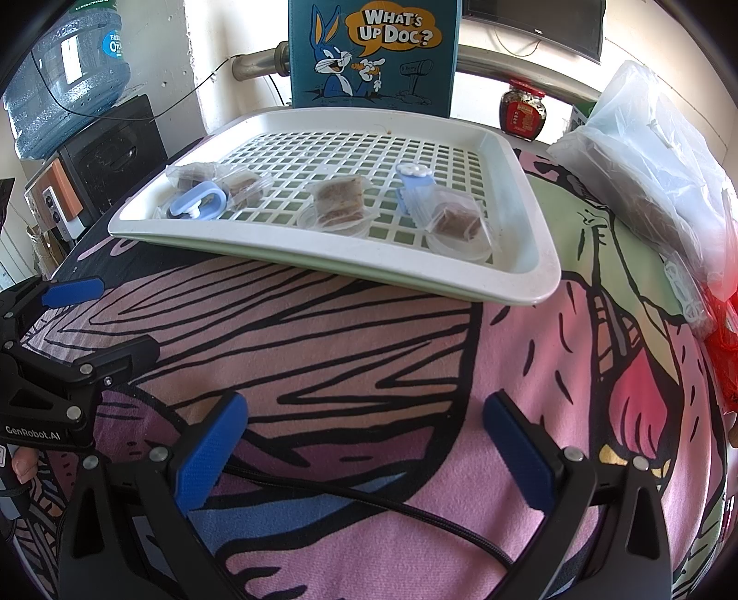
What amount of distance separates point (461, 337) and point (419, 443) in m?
0.056

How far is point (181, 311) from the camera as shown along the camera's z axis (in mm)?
142

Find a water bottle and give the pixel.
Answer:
[65,69]

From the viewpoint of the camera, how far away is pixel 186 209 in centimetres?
14.9

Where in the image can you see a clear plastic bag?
(655, 153)

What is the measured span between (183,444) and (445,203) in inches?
5.96

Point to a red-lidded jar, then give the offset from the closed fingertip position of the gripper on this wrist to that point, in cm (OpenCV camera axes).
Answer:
(524, 113), offset (25.3, -35.4, 18.8)

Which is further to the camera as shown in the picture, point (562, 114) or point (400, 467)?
point (562, 114)

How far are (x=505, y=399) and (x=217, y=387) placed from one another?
0.407ft

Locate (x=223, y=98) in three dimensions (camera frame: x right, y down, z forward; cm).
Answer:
(-28.0, -42.1, 38.6)

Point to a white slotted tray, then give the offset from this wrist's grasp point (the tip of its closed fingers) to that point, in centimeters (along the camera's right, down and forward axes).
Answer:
(531, 259), offset (8.1, -6.3, -0.7)

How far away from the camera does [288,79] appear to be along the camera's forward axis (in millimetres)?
529

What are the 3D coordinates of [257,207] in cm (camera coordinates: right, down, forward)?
(-7.7, -7.5, 18.2)

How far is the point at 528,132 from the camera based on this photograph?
0.342 metres

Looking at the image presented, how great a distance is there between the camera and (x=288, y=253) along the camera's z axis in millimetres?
117

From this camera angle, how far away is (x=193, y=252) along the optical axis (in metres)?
0.172

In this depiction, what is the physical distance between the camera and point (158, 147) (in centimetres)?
36.2

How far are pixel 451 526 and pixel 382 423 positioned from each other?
5.2 centimetres

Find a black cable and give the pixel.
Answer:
(369, 499)

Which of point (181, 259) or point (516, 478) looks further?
point (181, 259)

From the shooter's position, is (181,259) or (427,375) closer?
(427,375)

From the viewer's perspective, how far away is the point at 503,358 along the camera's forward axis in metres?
0.124
